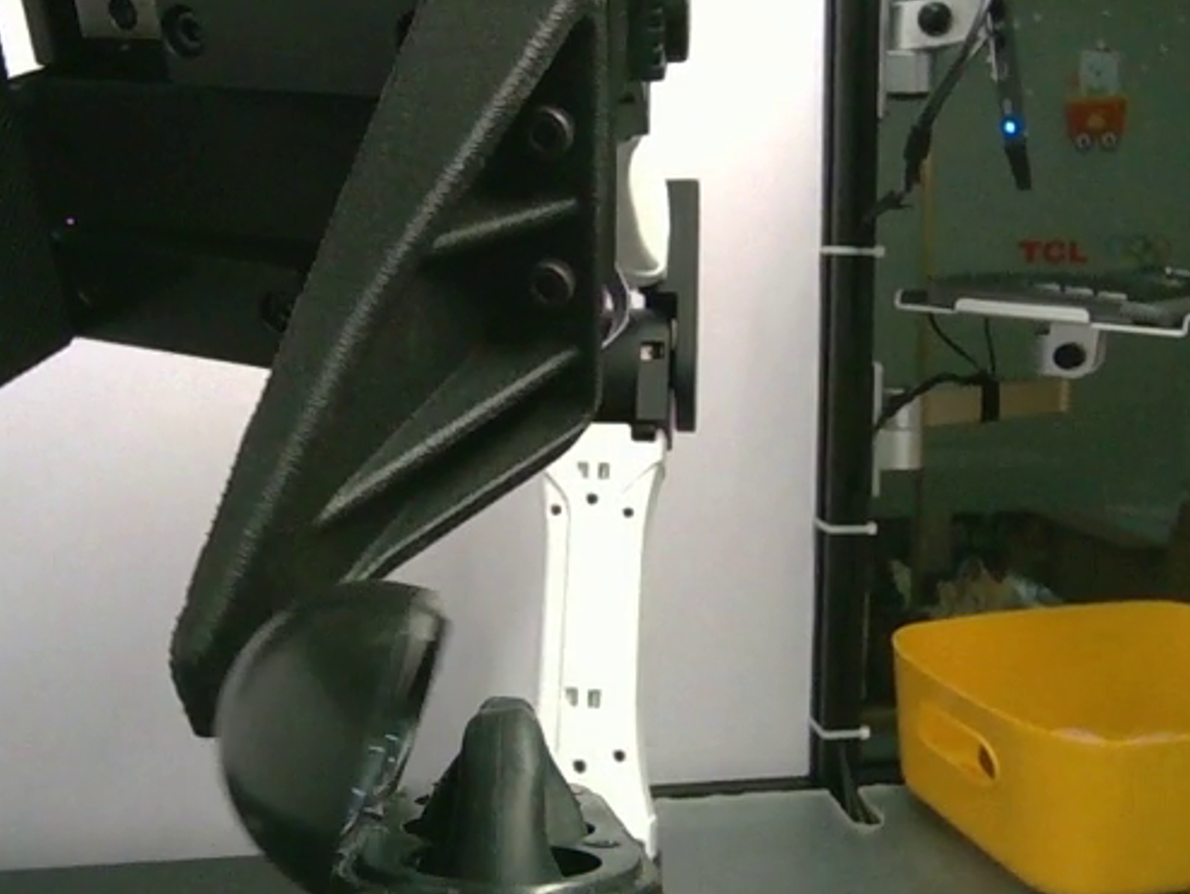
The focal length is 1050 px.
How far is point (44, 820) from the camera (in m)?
0.741
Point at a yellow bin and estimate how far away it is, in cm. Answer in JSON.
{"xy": [1133, 777], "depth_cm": 62.9}
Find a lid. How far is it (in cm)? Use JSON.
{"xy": [323, 687], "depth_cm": 9.3}
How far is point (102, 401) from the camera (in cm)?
72.5
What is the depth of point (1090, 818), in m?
0.638
